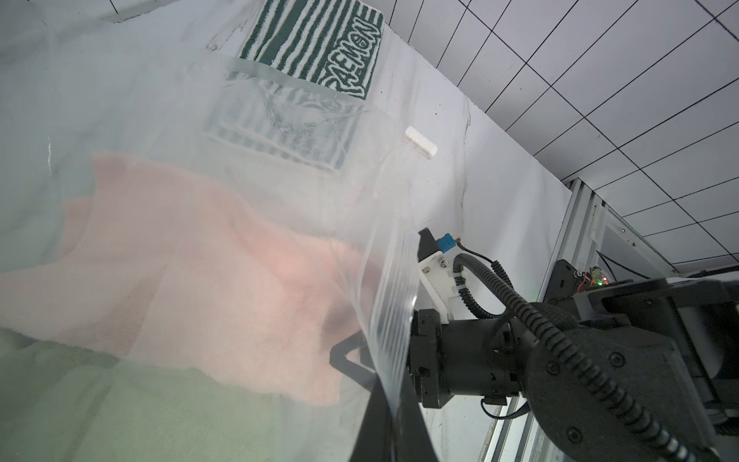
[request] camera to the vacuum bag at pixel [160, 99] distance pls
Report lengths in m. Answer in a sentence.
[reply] I'd estimate 0.324m.
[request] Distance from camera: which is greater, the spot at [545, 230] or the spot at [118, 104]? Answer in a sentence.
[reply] The farther one is the spot at [545, 230].
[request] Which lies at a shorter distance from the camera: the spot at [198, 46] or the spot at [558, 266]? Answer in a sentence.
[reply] The spot at [198, 46] sits closer.
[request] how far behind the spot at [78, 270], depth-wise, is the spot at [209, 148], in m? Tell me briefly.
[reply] 0.077m behind.
